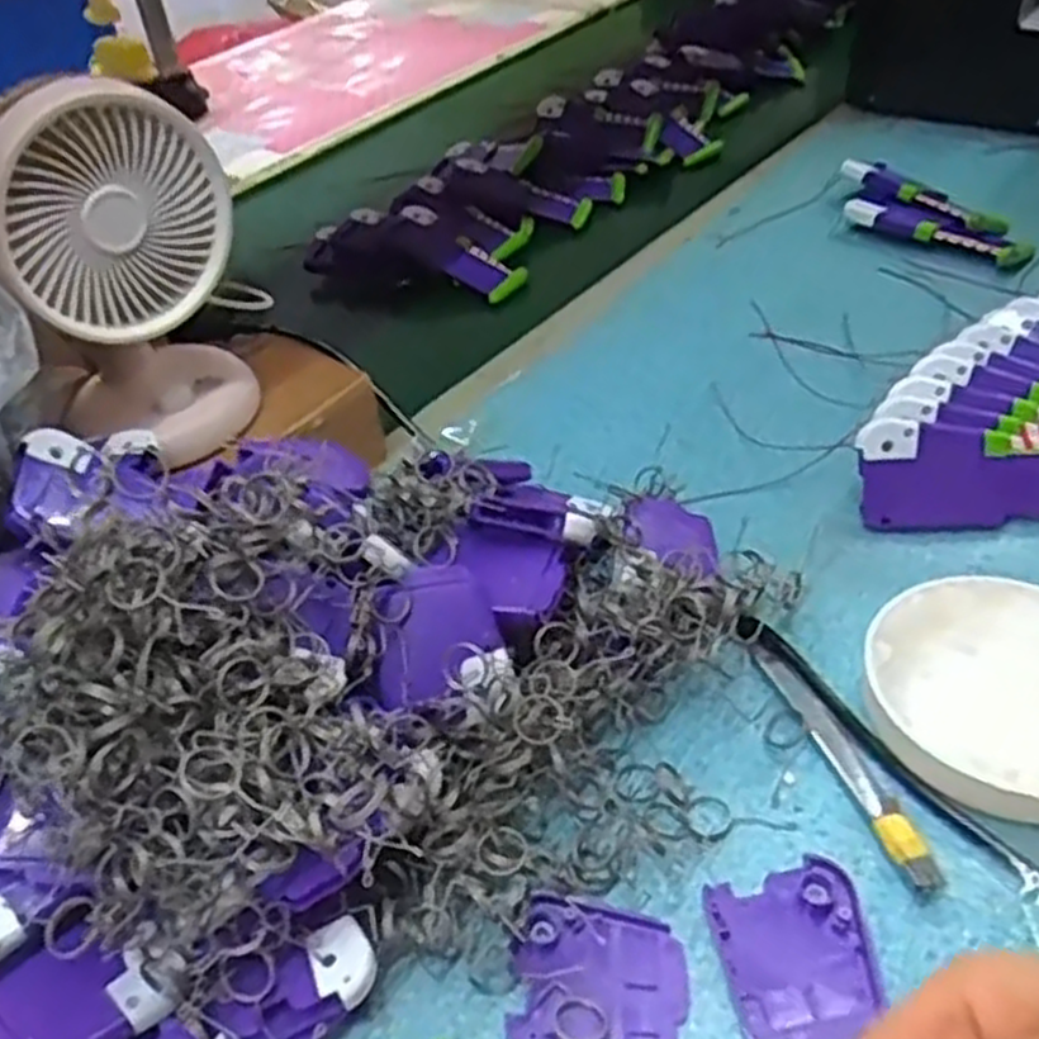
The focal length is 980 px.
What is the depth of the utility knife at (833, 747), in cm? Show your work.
Edge pixels: (752, 638), (937, 889)
True size across the line of sight: about 12.5 cm
Size in the image = sqrt((937 - 752)^2 + (889 - 638)^2) = 312 px
Depth = focal length * true size / size in the image = 980 * 12.5 / 312 = 39.3 cm
